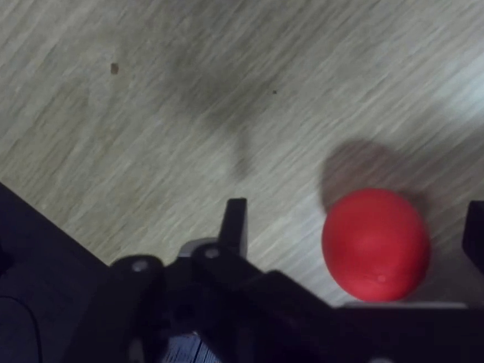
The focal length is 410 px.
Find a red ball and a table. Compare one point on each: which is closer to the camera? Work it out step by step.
Red ball: at (377, 246), depth ≈ 13.6 cm
Table: at (167, 119), depth ≈ 16.7 cm
Compare the depths: 13.6 < 16.7
Closer: red ball
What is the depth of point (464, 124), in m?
0.154
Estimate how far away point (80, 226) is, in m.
0.191
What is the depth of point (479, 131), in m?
0.155
